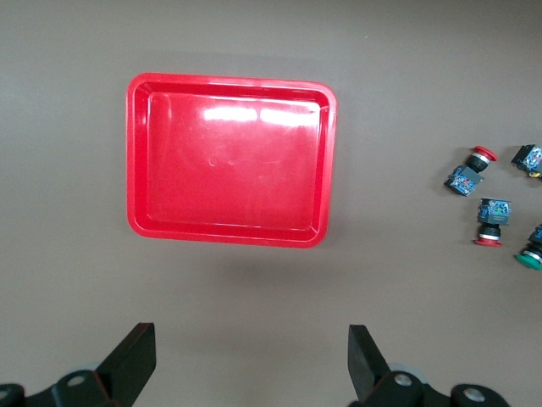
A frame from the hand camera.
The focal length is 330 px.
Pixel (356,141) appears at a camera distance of 54 centimeters.
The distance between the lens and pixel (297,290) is 58 centimeters.
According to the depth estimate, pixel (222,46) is 53 centimeters from the camera.
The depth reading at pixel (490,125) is 53 centimeters.
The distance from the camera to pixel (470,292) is 58 centimeters.
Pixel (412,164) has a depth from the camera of 55 centimeters.
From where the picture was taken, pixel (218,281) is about 58 centimeters away.
